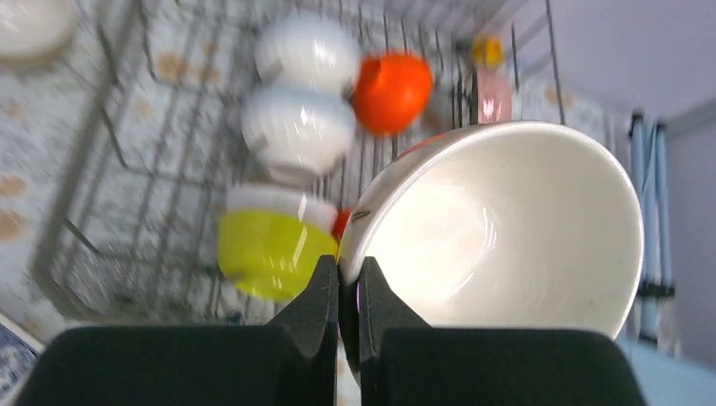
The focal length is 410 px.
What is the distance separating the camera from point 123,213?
421 millimetres

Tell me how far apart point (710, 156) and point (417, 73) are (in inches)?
26.31

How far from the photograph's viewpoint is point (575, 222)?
168mm

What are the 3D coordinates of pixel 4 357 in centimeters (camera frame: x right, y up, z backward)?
(-29.3, -12.8, -33.6)

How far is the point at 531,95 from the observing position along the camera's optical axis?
734mm

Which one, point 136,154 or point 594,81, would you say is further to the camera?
point 594,81

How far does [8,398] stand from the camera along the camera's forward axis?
1.079ft

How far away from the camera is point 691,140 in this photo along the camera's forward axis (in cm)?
80.6

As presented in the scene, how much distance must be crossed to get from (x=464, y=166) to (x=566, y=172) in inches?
1.51

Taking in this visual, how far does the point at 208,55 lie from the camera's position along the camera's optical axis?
51.5cm

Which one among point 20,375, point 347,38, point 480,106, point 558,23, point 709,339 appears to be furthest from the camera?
point 709,339

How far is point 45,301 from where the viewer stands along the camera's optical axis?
1.222ft

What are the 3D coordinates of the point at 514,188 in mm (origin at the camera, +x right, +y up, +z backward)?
(67, 6, -174)

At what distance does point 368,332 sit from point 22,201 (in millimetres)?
450

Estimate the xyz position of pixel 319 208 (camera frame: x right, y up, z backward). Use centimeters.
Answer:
(-3.5, -0.5, -37.9)

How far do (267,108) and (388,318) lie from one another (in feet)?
1.06

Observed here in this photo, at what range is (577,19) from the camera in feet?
2.10

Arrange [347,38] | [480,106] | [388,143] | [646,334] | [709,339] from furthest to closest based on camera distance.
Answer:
[709,339]
[646,334]
[388,143]
[480,106]
[347,38]

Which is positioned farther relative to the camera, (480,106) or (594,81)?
(594,81)

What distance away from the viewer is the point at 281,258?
336 millimetres

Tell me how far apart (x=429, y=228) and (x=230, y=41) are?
0.46 m

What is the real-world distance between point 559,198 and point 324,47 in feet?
1.03
